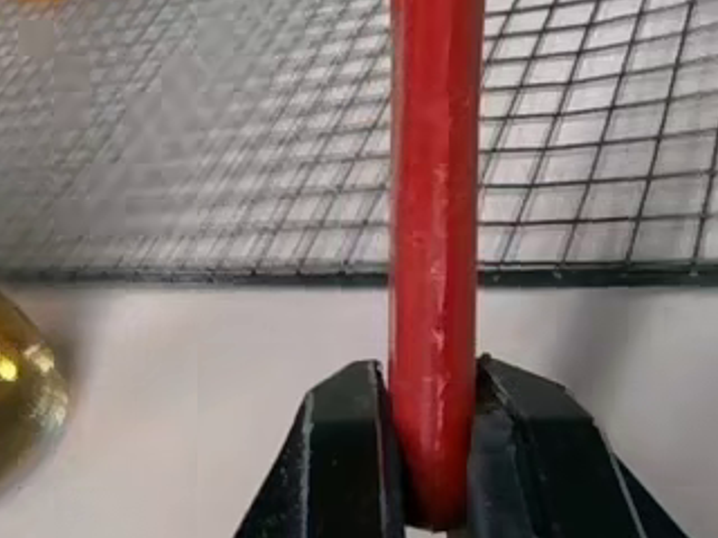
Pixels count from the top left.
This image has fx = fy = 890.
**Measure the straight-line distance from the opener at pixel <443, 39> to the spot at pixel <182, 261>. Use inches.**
About 6 inches, straight-line.

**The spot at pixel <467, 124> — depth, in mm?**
77 millimeters or so.

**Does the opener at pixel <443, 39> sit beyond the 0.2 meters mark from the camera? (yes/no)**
No.

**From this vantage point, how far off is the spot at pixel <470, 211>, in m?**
Looks like 0.08 meters.

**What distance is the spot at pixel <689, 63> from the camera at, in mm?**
It's about 206 millimeters away.

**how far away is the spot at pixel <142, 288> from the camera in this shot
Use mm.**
228 millimeters, roughly.

